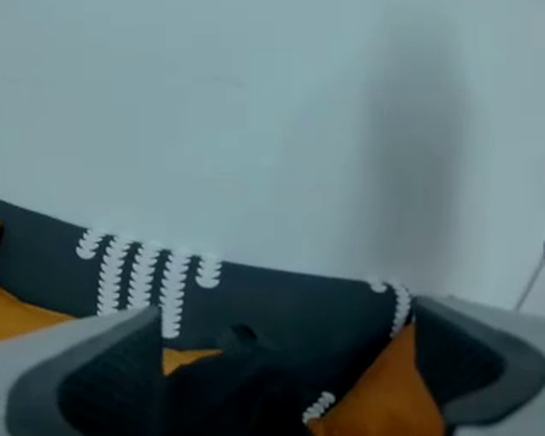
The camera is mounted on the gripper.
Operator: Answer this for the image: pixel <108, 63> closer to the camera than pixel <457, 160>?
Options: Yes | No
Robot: Yes
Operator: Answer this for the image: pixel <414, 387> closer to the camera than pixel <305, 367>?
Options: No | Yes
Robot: Yes
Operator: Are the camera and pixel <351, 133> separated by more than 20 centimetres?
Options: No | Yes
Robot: Yes
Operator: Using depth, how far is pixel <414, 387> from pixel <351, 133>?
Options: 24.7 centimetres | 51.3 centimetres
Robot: 51.3 centimetres
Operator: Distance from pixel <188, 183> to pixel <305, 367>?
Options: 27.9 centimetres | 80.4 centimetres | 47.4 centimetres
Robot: 47.4 centimetres
